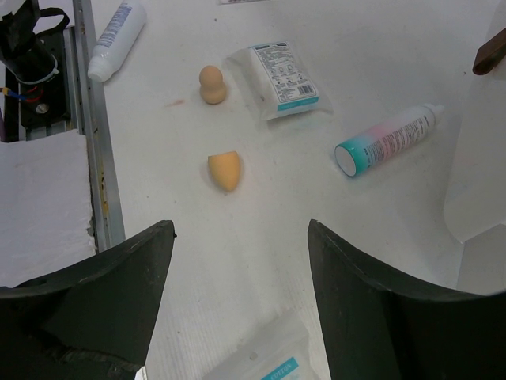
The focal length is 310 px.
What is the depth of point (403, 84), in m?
0.457
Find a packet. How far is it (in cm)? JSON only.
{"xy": [277, 355], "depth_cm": 29.1}
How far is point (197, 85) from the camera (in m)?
0.476
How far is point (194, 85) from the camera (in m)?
0.477
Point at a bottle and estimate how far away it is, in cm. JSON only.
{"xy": [385, 138], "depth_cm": 37.0}
